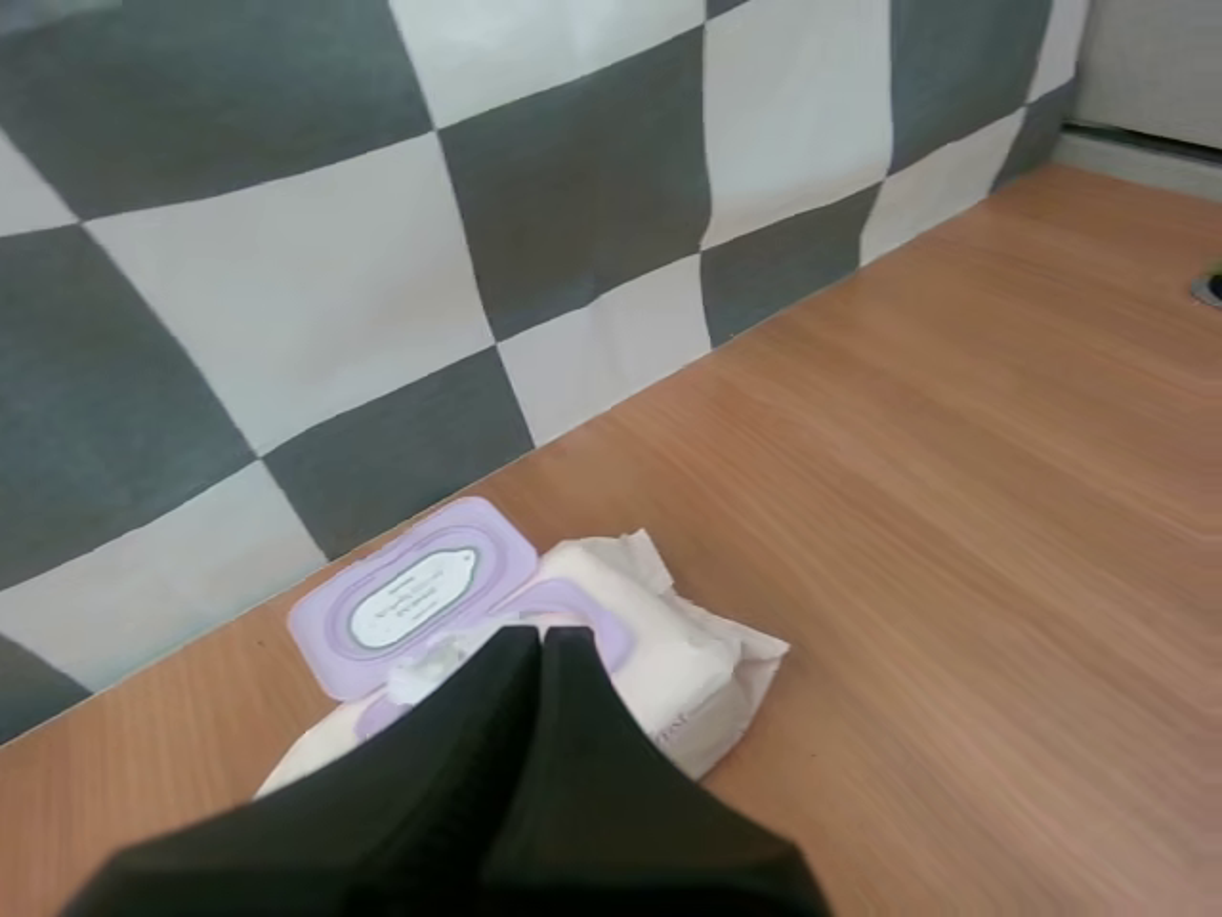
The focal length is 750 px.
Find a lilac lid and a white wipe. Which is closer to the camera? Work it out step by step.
Lilac lid: at (443, 574), depth ≈ 34.8 cm
White wipe: at (694, 679), depth ≈ 28.8 cm
Comparison: 28.8 < 34.8
Answer: white wipe
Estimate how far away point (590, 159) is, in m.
0.417
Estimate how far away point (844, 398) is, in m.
0.488
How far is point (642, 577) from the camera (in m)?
0.341
